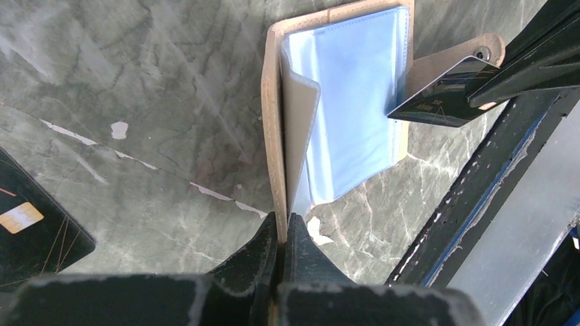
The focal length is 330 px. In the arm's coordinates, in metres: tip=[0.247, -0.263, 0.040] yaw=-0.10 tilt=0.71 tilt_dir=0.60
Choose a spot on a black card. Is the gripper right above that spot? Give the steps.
Black card: pixel (35, 239)
Spot straight below the gripper: (256, 192)
Gap right in the image ≈ -0.094 m
Gap up in the image ≈ 0.007 m (measured parallel to the ground, though from here the point appears below the landing spot)
Image right, in the arm's axes = (cos(yaw), sin(yaw)) = (cos(-0.10), sin(-0.10)) = (0.995, -0.100)
Image up, in the arm's axes = (-sin(yaw), cos(yaw)) = (0.100, 0.995)
Move = gap right * image right + gap up * image up = -0.094 * (0.995, -0.100) + 0.007 * (0.100, 0.995) = (-0.093, 0.016) m
Target = tip + move = (0.247, -0.263) + (-0.093, 0.016) = (0.154, -0.247) m
Distance to move = sqrt((-0.093)^2 + 0.016^2) = 0.094 m
Lined up (within 0.02 m)? 0.094 >= 0.02, so no
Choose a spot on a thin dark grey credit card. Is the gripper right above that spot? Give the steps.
Thin dark grey credit card: pixel (438, 107)
Spot straight below the gripper: (256, 192)
Gap right in the image ≈ 0.109 m
Gap up in the image ≈ 0.038 m
Image right, in the arm's axes = (cos(yaw), sin(yaw)) = (cos(-0.10), sin(-0.10)) = (0.995, -0.100)
Image up, in the arm's axes = (-sin(yaw), cos(yaw)) = (0.100, 0.995)
Move = gap right * image right + gap up * image up = 0.109 * (0.995, -0.100) + 0.038 * (0.100, 0.995) = (0.112, 0.027) m
Target = tip + move = (0.247, -0.263) + (0.112, 0.027) = (0.359, -0.236) m
Distance to move = sqrt(0.112^2 + 0.027^2) = 0.115 m
Lined up (within 0.02 m)? 0.115 >= 0.02, so no
